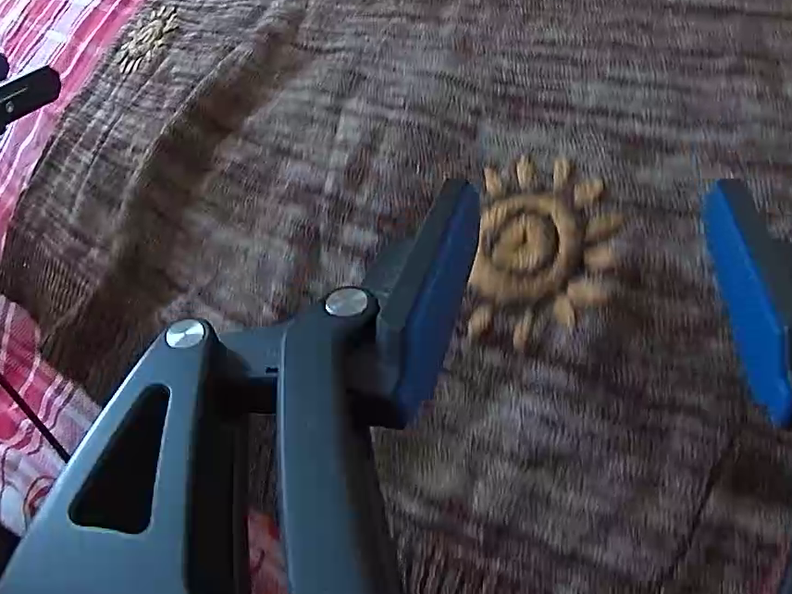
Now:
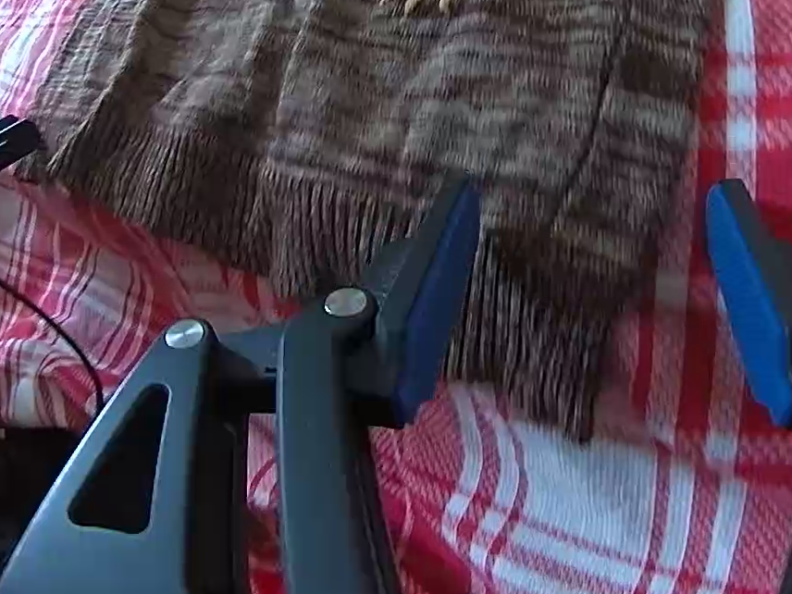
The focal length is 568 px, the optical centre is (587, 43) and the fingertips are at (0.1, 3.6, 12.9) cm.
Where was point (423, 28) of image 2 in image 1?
[491, 361]
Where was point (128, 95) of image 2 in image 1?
[123, 290]
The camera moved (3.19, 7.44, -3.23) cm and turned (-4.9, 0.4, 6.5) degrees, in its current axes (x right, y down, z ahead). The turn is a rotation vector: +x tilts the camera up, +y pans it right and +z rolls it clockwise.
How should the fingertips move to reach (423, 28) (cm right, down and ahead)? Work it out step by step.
In image 1: (491, 361)
Lens distortion: too large to triangulate
Depth by eye ~ 15.6 cm
Right of the camera ~ -4.7 cm
Down from the camera ~ -0.4 cm
Offset = (right, down, depth) - fingertips = (-4.7, -0.4, 15.6) - (0.1, 3.6, 12.9) = (-4.8, -4.0, 2.7) cm
Between the fingers? no
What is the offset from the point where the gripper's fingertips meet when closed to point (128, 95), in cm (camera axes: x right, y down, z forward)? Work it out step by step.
In image 1: (123, 290)
Lens distortion: too large to triangulate
Depth by eye ~ 17.9 cm
Right of the camera ~ -19.2 cm
Down from the camera ~ 2.2 cm
Offset = (right, down, depth) - fingertips = (-19.2, 2.2, 17.9) - (0.1, 3.6, 12.9) = (-19.3, -1.4, 5.0) cm
Between the fingers? no
